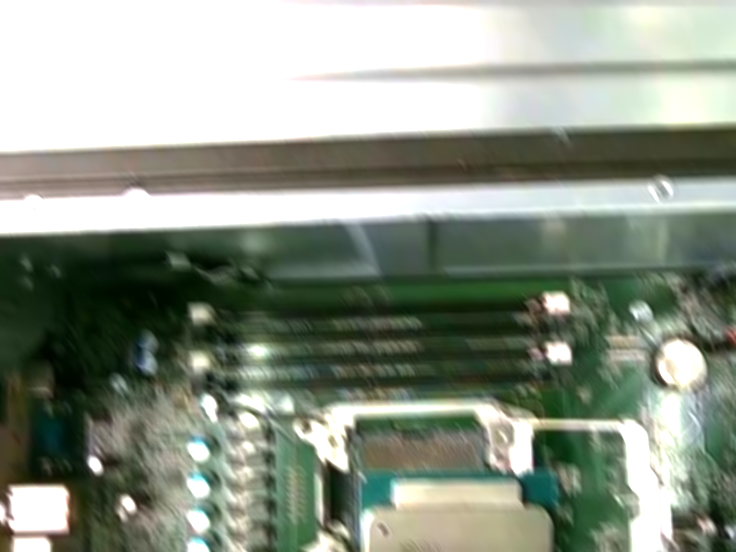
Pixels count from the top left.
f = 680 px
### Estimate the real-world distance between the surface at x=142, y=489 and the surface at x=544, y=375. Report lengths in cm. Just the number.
18.0

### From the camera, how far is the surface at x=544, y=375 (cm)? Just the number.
28.0

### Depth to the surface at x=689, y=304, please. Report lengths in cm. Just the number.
28.2

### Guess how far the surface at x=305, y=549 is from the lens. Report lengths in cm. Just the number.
28.2

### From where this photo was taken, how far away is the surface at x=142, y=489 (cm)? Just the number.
29.3

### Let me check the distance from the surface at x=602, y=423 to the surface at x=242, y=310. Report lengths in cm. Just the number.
16.3

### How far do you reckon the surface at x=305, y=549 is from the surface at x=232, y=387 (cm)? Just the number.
7.6

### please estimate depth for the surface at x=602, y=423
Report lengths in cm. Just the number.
27.8

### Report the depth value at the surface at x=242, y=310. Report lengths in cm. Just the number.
29.8

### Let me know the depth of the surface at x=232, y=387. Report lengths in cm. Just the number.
29.3

